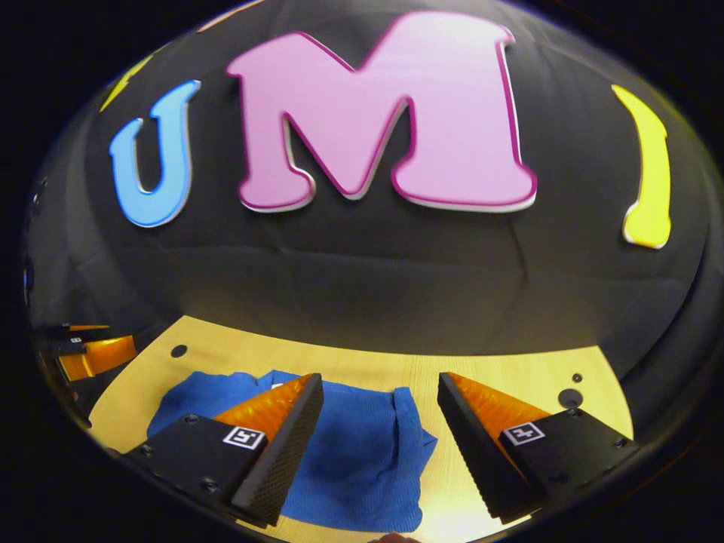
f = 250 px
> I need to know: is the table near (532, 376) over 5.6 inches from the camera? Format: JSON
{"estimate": true}
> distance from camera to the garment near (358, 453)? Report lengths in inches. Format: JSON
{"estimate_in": 9.2}
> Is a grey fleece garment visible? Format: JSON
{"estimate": false}
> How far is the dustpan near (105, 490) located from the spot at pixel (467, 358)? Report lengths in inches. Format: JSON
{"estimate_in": null}
